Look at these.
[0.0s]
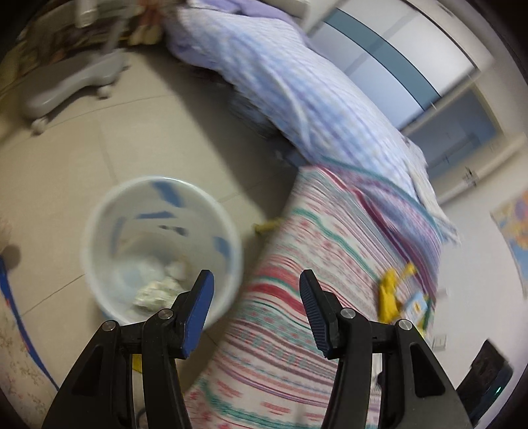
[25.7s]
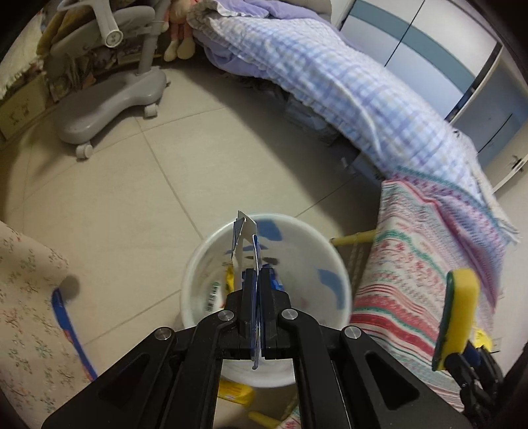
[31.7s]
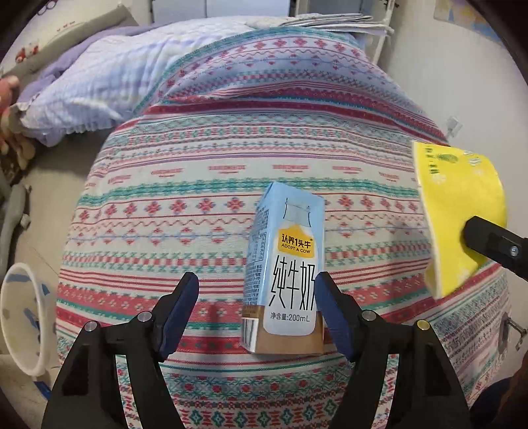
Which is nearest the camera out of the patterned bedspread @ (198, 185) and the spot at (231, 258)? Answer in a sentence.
That's the spot at (231, 258).
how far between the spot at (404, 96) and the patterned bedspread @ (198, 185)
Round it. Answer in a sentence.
I'd say 40 centimetres.
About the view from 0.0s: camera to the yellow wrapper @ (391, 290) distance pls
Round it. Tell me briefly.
Around 35 centimetres.
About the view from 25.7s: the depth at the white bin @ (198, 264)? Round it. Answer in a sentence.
The camera is 19 centimetres from the white bin @ (198, 264).
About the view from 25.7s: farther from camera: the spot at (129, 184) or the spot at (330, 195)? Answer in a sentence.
My answer is the spot at (330, 195).
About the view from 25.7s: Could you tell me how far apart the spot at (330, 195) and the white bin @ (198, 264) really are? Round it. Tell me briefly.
About 68 centimetres, straight-line.
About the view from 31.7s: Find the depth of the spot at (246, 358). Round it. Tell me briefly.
Somewhere near 14 centimetres.
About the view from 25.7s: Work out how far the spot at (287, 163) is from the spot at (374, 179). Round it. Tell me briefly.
Best guess: 48 centimetres.
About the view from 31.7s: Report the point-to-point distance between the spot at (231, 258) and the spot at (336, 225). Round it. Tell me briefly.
Roughly 11 centimetres.
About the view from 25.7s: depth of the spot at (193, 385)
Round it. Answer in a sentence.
It's about 4 centimetres away.
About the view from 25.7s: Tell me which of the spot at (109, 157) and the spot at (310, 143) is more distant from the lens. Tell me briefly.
The spot at (310, 143).
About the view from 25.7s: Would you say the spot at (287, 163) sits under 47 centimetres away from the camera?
Nope.
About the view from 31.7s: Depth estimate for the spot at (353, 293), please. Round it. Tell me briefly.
17 centimetres.
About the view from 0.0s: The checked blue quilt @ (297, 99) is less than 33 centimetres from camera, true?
Nope.
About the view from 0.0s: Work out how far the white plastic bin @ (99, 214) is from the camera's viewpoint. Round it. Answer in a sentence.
The camera is 18 centimetres from the white plastic bin @ (99, 214).
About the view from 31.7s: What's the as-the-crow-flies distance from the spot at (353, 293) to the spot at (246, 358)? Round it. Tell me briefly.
Close to 11 centimetres.
